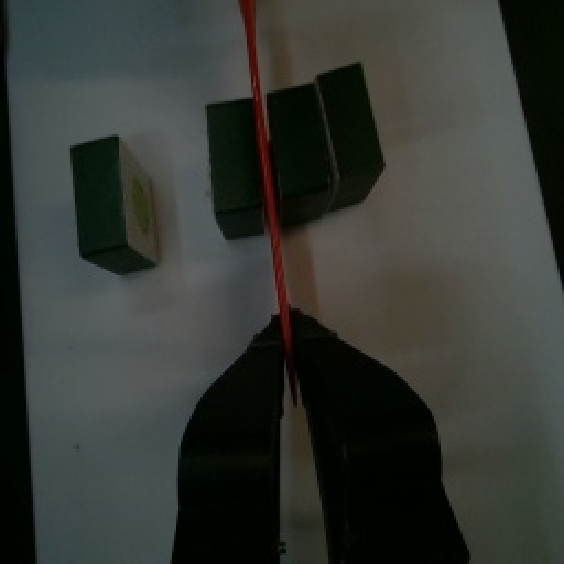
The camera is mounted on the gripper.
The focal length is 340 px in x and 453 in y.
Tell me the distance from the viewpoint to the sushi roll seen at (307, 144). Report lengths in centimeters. 13.0 centimeters
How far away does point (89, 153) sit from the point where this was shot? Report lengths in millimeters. 120 millimeters
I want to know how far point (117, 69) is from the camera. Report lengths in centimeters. 16.8 centimeters
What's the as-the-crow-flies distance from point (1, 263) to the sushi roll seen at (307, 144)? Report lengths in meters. 0.148 meters
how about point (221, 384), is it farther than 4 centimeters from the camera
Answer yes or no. yes
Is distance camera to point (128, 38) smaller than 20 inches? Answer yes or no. yes
